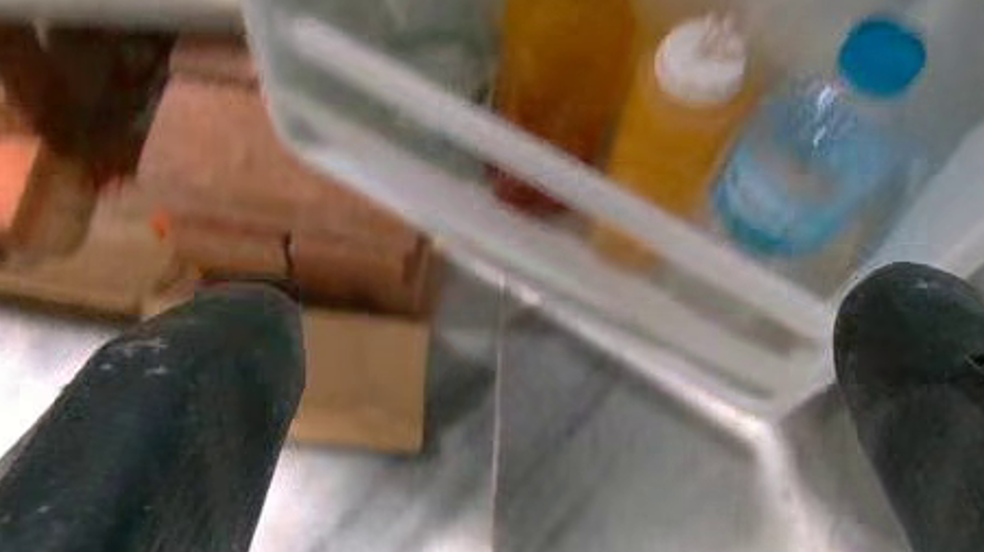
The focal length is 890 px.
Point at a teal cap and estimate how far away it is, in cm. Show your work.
Position in the image: (884, 55)
Edges: (848, 39), (916, 78)
Apparent size = √((916 - 848)² + (78 - 39)²) = 78 px
True size ≈ 3.0 cm
Depth = focal length · true size / apparent size = 890 · 3.0 / 78 = 34.2 cm
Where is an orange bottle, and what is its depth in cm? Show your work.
Position in the image: (568, 7)
Edges: (500, 29), (630, 42)
Apparent size = √((630 - 500)² + (42 - 29)²) = 131 px
True size ≈ 6.4 cm
Depth = focal length · true size / apparent size = 890 · 6.4 / 131 = 43.5 cm
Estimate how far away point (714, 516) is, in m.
0.75
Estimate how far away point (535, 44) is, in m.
0.41
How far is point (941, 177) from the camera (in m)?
0.36
